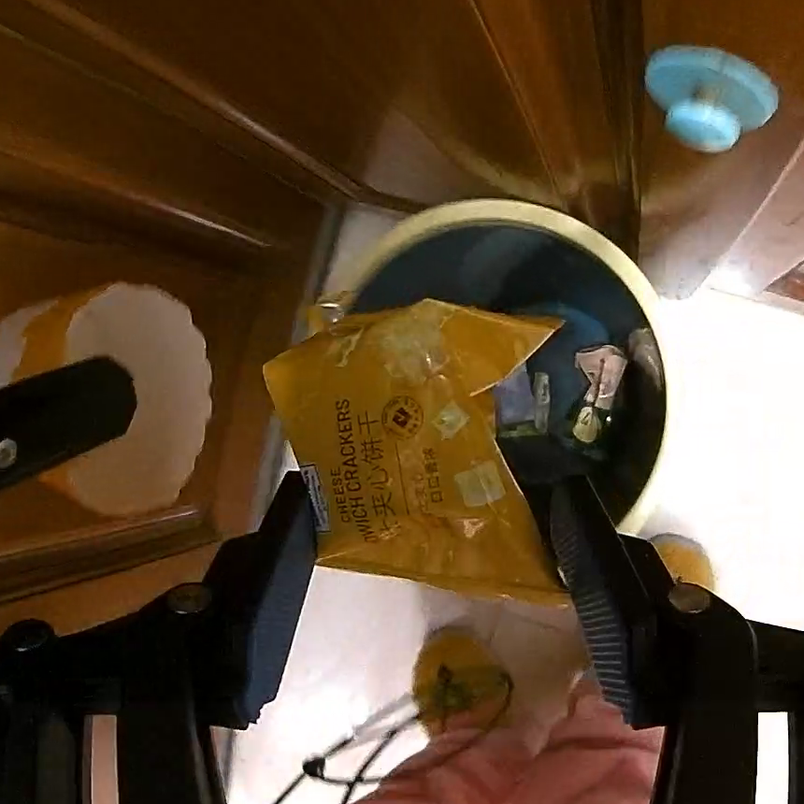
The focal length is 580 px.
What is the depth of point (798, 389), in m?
0.44
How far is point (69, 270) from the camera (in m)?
0.34
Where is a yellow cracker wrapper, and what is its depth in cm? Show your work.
Pixel: (412, 447)
Edge pixels: (410, 306), (416, 582)
Span in the image = sqrt((416 - 410)^2 + (582 - 306)^2) = 276 px
True span: about 5.6 cm
Distance from the camera = focal length * true span / span in the image = 580 * 5.6 / 276 = 11.8 cm
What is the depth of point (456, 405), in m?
0.12
